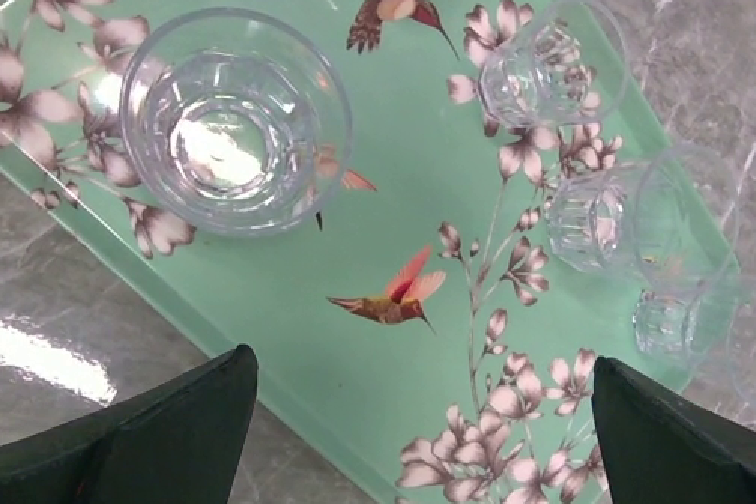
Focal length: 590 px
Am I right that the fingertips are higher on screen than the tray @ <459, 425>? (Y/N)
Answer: Y.
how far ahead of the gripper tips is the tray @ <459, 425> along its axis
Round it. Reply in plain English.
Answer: Counting only the direction the gripper points, the tray @ <459, 425> is ahead of the jaw tips by 4 inches.
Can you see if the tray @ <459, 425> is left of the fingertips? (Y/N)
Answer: N
